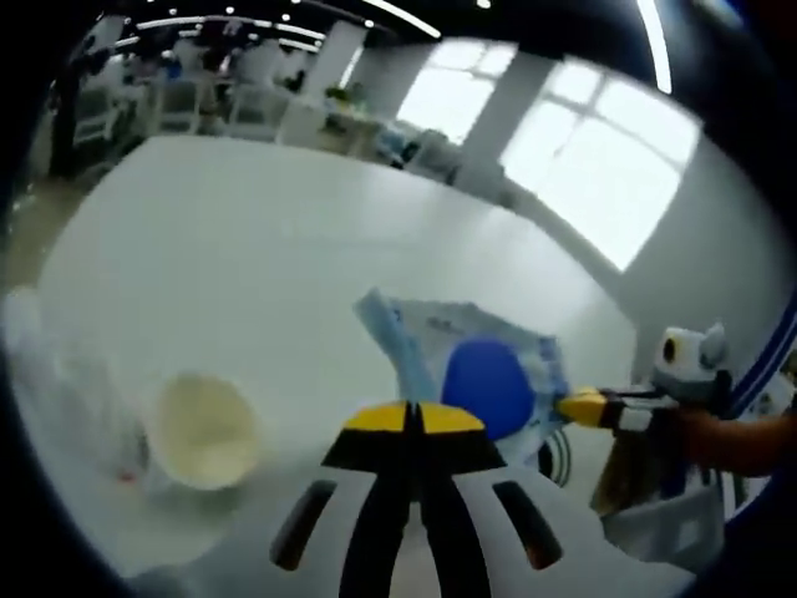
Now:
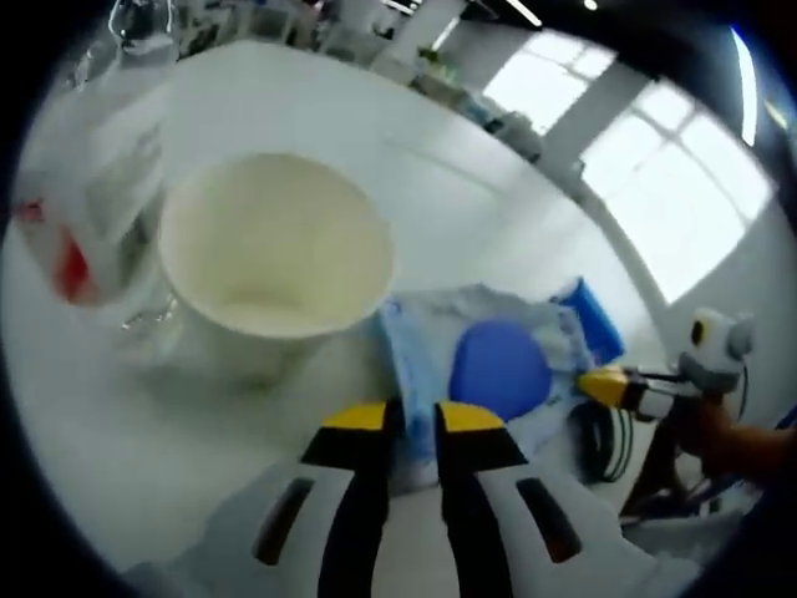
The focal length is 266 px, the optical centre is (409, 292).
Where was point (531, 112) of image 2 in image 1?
[444, 127]
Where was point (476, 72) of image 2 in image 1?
[386, 100]
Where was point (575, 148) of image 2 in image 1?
[493, 152]
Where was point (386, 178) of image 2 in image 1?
[284, 293]
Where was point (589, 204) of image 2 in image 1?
[520, 202]
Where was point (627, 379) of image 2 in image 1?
moved
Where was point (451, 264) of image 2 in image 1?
[349, 361]
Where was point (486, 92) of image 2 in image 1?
[399, 116]
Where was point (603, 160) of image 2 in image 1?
[522, 155]
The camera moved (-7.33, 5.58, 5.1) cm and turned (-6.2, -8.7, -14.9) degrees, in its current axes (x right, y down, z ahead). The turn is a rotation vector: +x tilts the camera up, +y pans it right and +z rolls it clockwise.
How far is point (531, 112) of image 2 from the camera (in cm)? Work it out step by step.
Same point in image 1: (444, 127)
Lens distortion: too large to triangulate
Depth by eye ~ 263.9 cm
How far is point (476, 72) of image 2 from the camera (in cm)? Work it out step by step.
Same point in image 1: (386, 100)
Lens distortion: too large to triangulate
Depth by eye ~ 325.2 cm
